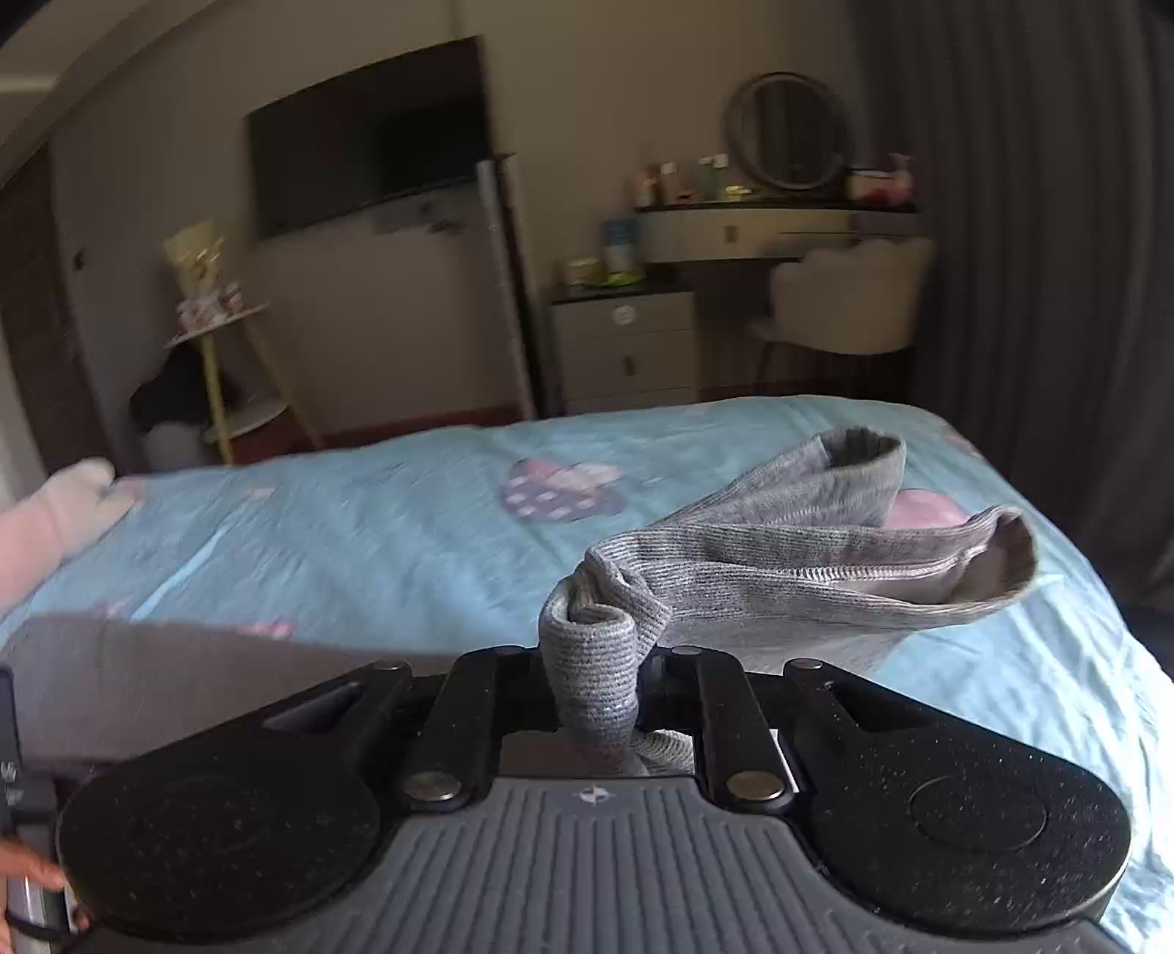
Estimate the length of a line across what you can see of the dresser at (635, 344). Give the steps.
True span ≈ 37.9 cm
Endpoints: (556, 353), (694, 339)
Apparent span = sqrt((694 - 556)^2 + (353 - 339)^2) = 139 px
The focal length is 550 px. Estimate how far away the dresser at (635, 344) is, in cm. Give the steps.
Distance from the camera = focal length * true span / apparent span = 550 * 37.9 / 139 = 150.0 cm
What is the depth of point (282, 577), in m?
0.45
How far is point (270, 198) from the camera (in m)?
1.51
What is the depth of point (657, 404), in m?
1.53
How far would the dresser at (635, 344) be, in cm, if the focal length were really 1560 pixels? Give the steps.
Distance from the camera = focal length * true span / apparent span = 1560 * 37.9 / 139 = 425.4 cm
